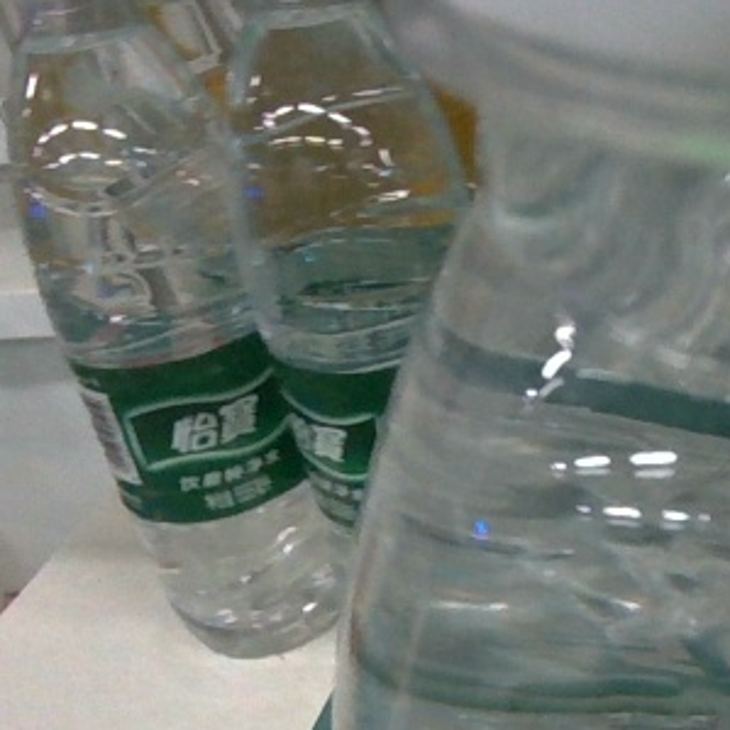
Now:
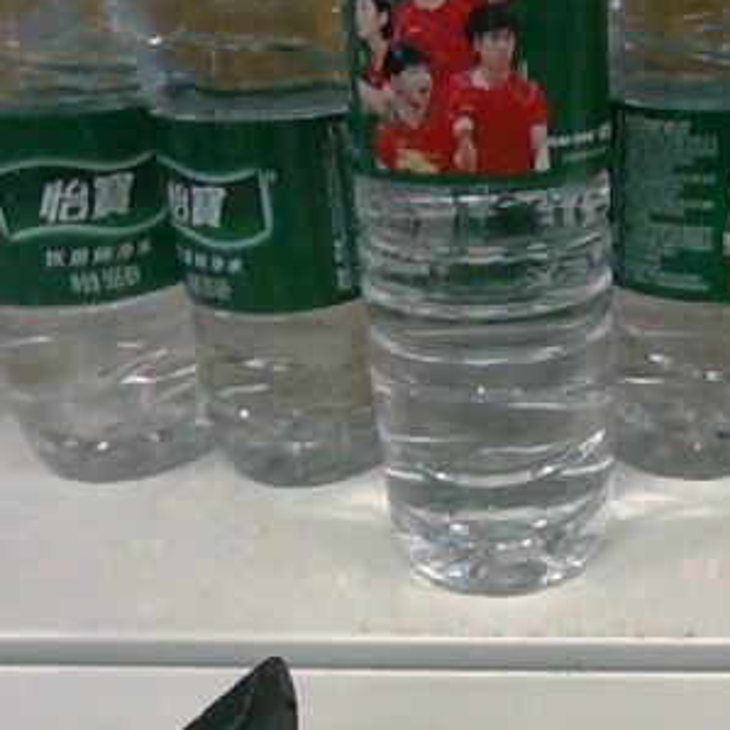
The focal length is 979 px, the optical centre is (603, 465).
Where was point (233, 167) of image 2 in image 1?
[350, 412]
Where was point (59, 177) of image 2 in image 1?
[188, 413]
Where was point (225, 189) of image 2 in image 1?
[345, 430]
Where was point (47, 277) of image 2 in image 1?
[184, 498]
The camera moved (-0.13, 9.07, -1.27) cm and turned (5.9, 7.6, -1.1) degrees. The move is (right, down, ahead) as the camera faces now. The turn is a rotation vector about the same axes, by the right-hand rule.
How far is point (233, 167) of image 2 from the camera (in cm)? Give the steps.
Same point in image 1: (350, 412)
Lens distortion: small
Corrected for the turn = (350, 412) rotated by (-5.9, -7.6, 1.1) degrees = (206, 507)
Shift in y = 507 - 167 = 340 px
Pixels from centre = 507 - 465 = 42 px
Depth = (focal length * move down - pixels from centre * move ahead) / shift = (979 * 9.07 - 42 * (-1.27)) / 340 = (8879.53 - (-53.34)) / 340 = 8932.87 / 340 = 26.3 cm
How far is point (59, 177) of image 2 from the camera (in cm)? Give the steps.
Same point in image 1: (188, 413)
Lens distortion: small
Corrected for the turn = (188, 413) rotated by (-5.9, -7.6, 1.1) degrees = (25, 504)
Shift in y = 504 - 177 = 327 px
Pixels from centre = 504 - 465 = 39 px
Depth = (focal length * move down - pixels from centre * move ahead) / shift = (979 * 9.07 - 39 * (-1.27)) / 327 = (8879.53 - (-49.53)) / 327 = 8929.06 / 327 = 27.3 cm
